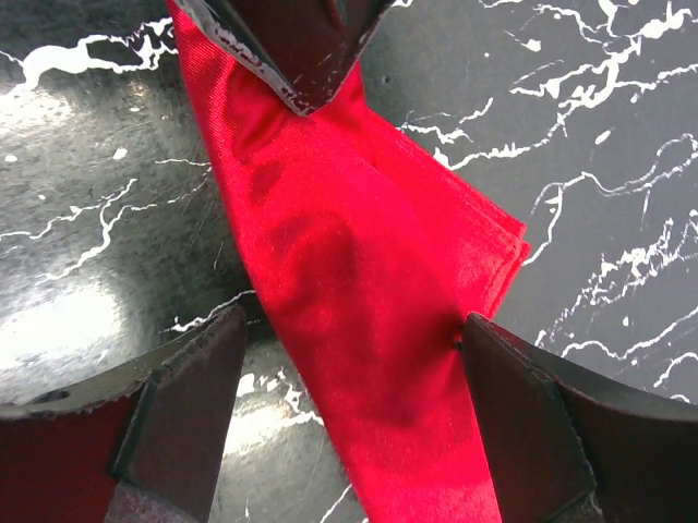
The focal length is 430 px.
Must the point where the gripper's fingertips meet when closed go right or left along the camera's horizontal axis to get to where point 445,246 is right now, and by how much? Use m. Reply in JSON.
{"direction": "right", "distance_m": 0.041}

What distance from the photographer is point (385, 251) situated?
0.146m

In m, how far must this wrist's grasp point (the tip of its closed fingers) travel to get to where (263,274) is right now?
0.034

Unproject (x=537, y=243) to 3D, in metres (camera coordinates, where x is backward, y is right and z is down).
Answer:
(-0.206, 0.089, -0.011)

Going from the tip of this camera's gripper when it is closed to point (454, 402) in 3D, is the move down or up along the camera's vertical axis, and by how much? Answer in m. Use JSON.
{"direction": "down", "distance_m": 0.034}

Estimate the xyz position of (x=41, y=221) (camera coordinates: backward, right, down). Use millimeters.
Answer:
(-135, -99, -14)

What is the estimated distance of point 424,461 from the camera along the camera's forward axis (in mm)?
168

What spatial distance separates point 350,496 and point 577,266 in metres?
0.158

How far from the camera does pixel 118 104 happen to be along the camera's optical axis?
137mm

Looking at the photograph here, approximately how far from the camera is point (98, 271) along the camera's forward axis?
142 millimetres

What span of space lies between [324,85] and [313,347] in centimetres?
8.5

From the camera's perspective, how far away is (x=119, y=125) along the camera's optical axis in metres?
0.138

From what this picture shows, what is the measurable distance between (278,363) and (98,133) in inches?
4.03

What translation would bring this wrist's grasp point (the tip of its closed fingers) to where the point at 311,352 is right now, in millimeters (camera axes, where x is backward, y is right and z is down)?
(-1, -13, 11)

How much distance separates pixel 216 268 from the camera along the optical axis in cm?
15.6

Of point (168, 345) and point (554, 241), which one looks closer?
point (168, 345)

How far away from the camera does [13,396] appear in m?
0.139

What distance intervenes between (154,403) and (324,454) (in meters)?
0.115

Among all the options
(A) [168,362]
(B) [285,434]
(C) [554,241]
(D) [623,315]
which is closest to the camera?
(A) [168,362]

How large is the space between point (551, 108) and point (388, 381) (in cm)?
14.6

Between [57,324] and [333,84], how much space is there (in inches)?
4.67

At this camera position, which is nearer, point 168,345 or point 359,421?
point 168,345

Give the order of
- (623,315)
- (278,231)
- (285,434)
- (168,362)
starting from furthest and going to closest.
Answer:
(623,315) > (285,434) > (278,231) > (168,362)

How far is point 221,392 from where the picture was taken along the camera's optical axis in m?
0.126

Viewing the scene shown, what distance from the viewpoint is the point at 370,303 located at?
0.480 ft

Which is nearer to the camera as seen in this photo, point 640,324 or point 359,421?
point 359,421

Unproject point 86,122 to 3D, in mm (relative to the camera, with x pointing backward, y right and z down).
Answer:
(-135, -85, -46)
